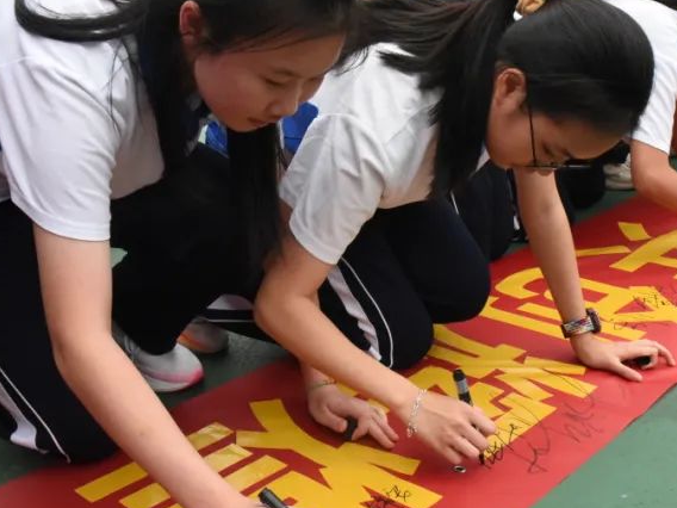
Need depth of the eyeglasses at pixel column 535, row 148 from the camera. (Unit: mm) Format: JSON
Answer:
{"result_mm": 1592}
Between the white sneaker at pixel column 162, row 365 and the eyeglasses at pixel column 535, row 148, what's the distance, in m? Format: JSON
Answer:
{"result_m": 0.713}
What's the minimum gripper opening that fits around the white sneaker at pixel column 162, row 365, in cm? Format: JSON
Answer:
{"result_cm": 7.5}
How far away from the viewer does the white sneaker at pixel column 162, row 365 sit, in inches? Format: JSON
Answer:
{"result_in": 75.0}
